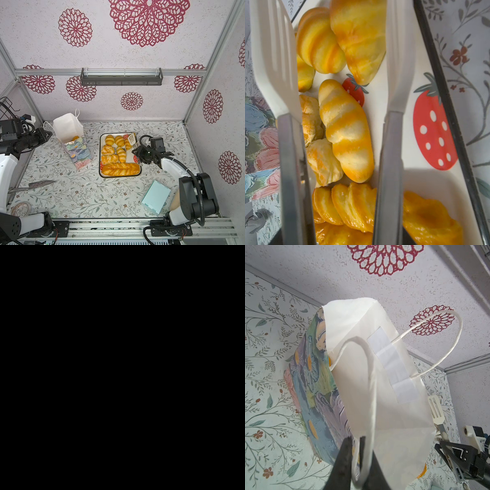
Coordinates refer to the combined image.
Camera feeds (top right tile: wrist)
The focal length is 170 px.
<question>How wide does the striped croissant located at (346,130) measure?
A) 0.8in
B) 1.3in
C) 2.1in</question>
<answer>C</answer>
<question>Can you see whether the strawberry-print tray located at (422,184) or the striped croissant located at (346,130) is farther from the camera?
A) the striped croissant
B) the strawberry-print tray</question>
<answer>A</answer>
<question>The striped croissant located at (346,130), length end to end?
A) 46.3in
B) 10.5in
C) 5.0in
D) 22.0in</question>
<answer>C</answer>
